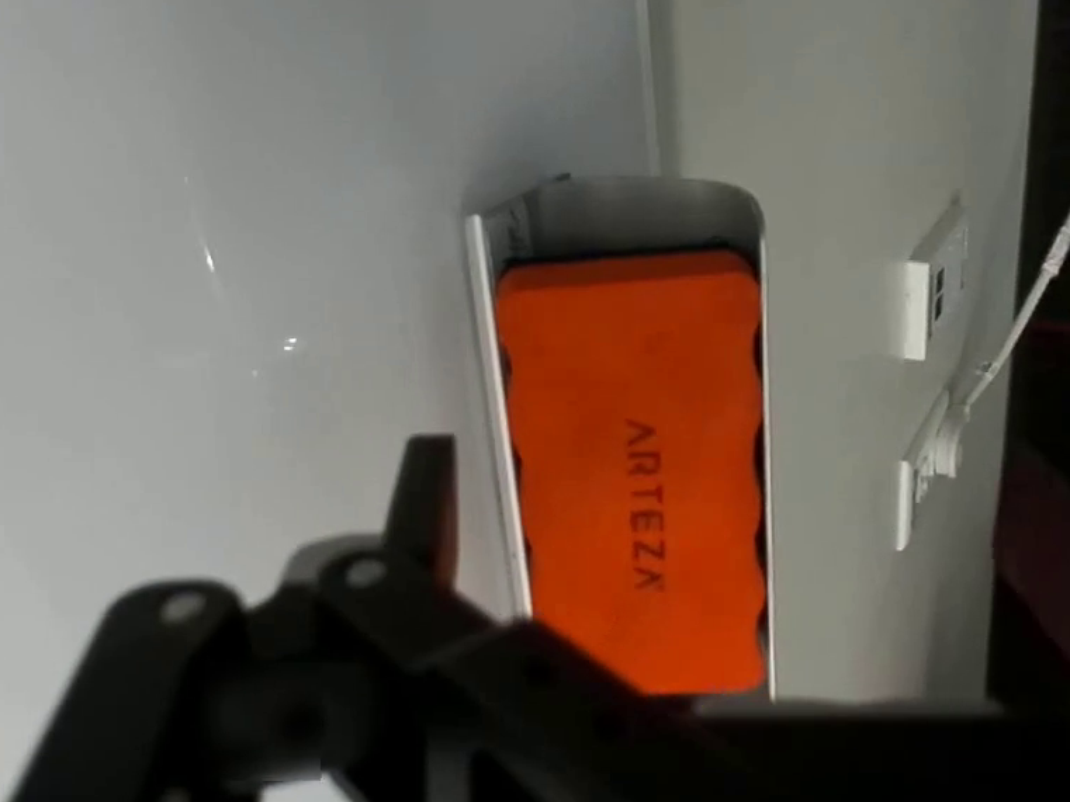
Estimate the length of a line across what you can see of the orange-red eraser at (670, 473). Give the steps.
True size ≈ 5.3 cm
Edge pixels: (520, 482), (757, 468)
Apparent size = √((757 - 520)² + (482 - 468)²) = 237 px
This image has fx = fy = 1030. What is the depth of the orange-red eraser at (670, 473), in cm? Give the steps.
Depth = focal length · true size / apparent size = 1030 · 5.3 / 237 = 23.0 cm
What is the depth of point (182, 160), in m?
0.175
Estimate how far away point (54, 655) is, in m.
0.167
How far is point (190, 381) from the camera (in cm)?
18.3
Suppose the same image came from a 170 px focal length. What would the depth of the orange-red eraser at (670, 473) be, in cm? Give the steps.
Depth = focal length · true size / apparent size = 170 · 5.3 / 237 = 3.8 cm
